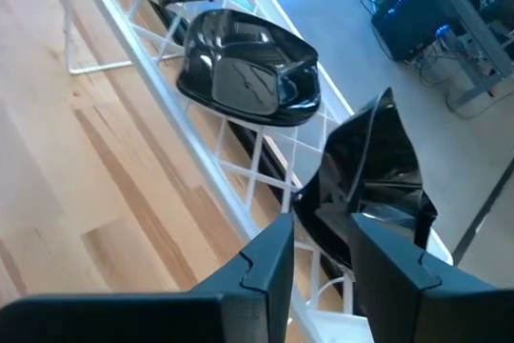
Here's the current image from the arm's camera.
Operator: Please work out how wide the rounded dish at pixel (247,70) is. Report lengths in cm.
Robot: 8.9 centimetres or so.
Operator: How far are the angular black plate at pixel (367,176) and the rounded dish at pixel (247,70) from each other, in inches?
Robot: Estimated: 3.8 inches.
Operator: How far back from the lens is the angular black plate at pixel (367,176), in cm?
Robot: 16.4 centimetres.
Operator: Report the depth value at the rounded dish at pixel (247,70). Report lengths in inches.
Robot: That's 7.3 inches.
